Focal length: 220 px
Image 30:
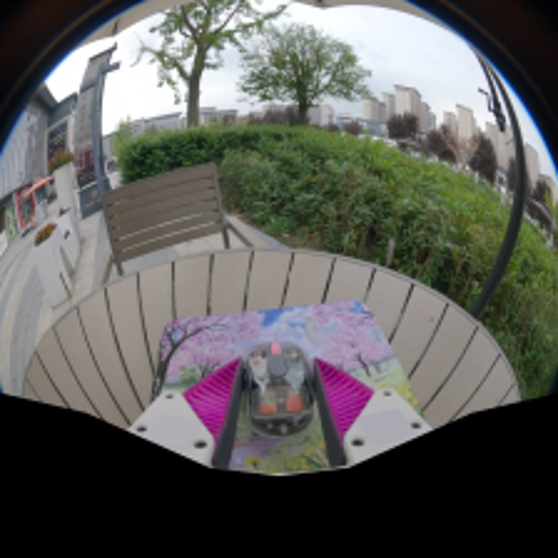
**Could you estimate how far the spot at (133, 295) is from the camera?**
0.290 metres

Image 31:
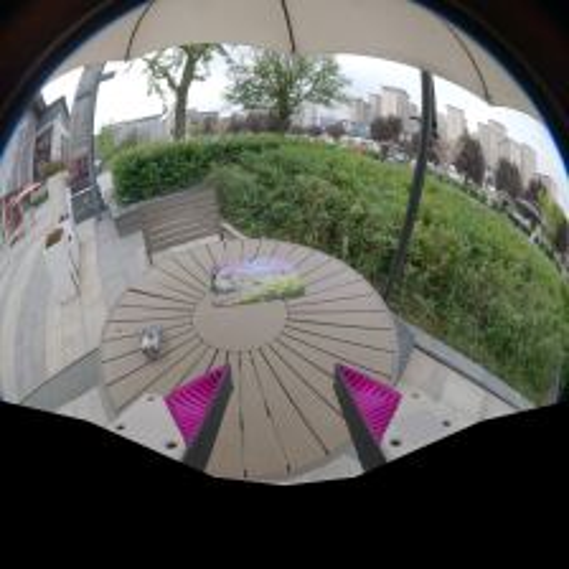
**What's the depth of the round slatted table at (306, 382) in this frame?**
0.418 metres

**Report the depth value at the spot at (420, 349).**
1.382 metres

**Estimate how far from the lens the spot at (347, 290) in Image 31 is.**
0.656 metres

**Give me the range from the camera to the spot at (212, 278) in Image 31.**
0.674 metres

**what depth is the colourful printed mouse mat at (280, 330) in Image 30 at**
0.245 metres

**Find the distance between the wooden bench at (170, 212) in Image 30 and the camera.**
0.737 metres

